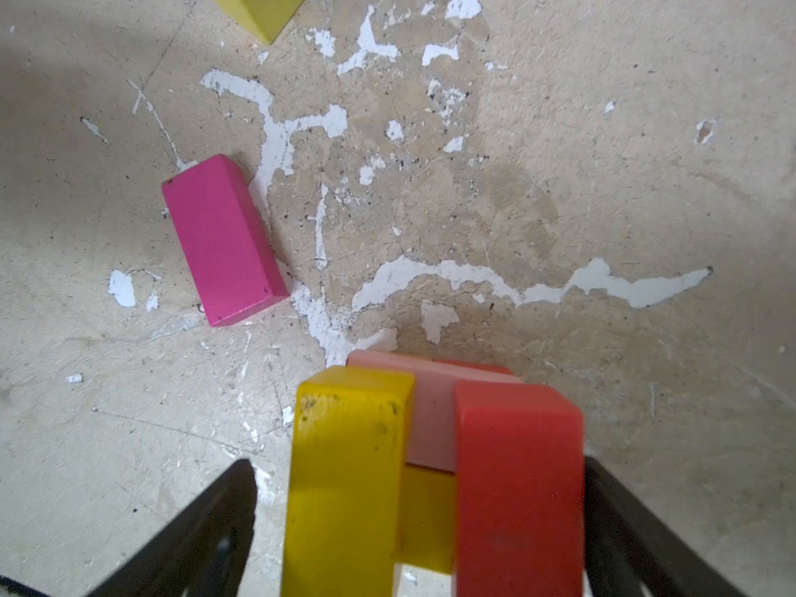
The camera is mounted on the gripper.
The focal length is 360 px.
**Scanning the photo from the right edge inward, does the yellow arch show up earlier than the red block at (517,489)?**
No.

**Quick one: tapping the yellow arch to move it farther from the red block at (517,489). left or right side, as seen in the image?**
Right.

